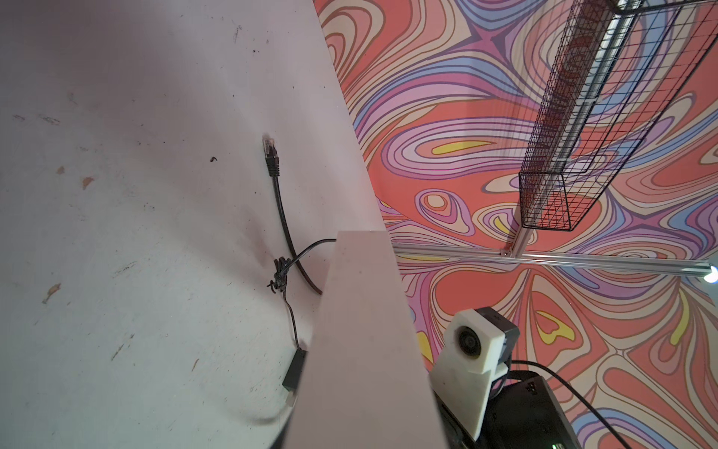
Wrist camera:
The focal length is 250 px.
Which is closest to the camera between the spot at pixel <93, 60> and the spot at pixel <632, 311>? The spot at pixel <93, 60>.
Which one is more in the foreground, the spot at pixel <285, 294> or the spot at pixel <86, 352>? The spot at pixel <86, 352>.
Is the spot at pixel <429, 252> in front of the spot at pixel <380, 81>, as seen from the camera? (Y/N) N.
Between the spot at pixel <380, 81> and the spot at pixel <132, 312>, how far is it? 532 mm.
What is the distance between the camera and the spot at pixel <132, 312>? 185 mm.
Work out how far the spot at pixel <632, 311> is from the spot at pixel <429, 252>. 609 mm.
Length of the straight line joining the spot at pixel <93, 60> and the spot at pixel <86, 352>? 176 mm.
